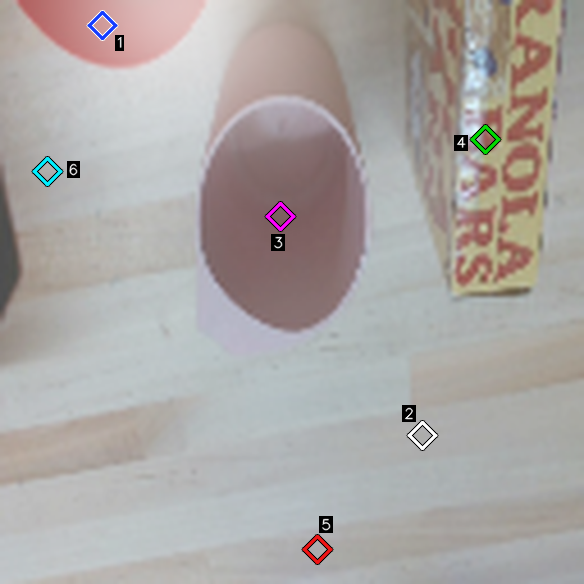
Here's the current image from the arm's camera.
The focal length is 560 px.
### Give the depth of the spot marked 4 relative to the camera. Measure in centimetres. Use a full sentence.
The camera depth at the spot marked 4 is 21 cm.

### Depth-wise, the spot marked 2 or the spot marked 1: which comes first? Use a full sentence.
Of the two, the spot marked 2 and the spot marked 1, the one nearest the camera is the spot marked 1.

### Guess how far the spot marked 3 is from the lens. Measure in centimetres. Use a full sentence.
The spot marked 3 sits 33 cm from the camera.

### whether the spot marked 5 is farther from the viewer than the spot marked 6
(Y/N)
Y

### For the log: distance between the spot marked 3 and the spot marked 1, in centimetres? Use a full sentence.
The segment joining the spot marked 3 and the spot marked 1 has a length of 12 cm.

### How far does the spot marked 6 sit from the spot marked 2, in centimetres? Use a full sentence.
Measured point to point, the spot marked 2 and the spot marked 6 are 28 cm apart.

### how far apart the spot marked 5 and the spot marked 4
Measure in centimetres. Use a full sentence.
Measured in 3D, the distance from the spot marked 5 to the spot marked 4 is 31 cm.

